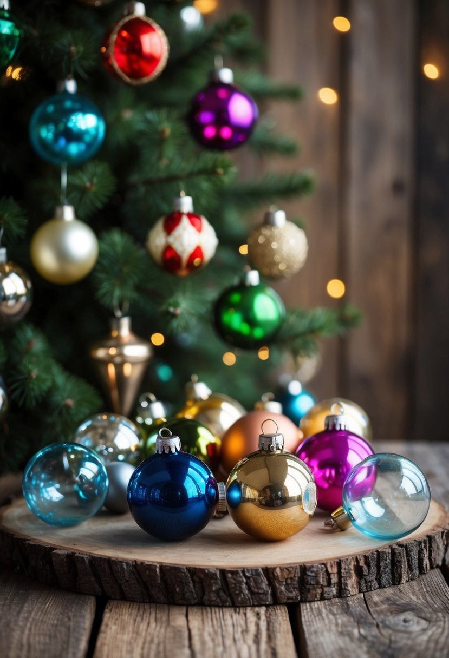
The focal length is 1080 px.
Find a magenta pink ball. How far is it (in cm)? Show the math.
Pixel: (332, 462)
Opposite edges: (320, 508), (340, 429)
Span in pixels = sqrt((340 - 320)^2 + (508 - 429)^2) = 81 px
Real span: about 6.1 cm
Depth = focal length * real span / span in pixels = 1080 * 6.1 / 81 = 81.3 cm
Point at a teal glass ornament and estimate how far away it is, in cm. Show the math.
Pixel: (384, 497)
Opposite edges: (326, 524), (424, 479)
Span in pixels = sqrt((424 - 326)^2 + (524 - 479)^2) = 108 px
Real span: about 7.6 cm
Depth = focal length * real span / span in pixels = 1080 * 7.6 / 108 = 76.0 cm
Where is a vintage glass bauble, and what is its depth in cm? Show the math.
Pixel: (271, 491)
Opposite edges: (265, 421), (273, 539)
Span in pixels = sqrt((273 - 265)^2 + (539 - 421)^2) = 118 px
Real span: about 8.4 cm
Depth = focal length * real span / span in pixels = 1080 * 8.4 / 118 = 76.9 cm
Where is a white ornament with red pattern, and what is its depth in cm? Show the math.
Pixel: (182, 239)
Opposite edges: (177, 275), (188, 197)
Span in pixels = sqrt((188 - 177)^2 + (275 - 197)^2) = 79 px
Real span: about 6.7 cm
Depth = focal length * real span / span in pixels = 1080 * 6.7 / 79 = 91.6 cm
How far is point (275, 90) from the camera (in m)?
1.158
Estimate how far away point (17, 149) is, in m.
1.000
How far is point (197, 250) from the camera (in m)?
0.919
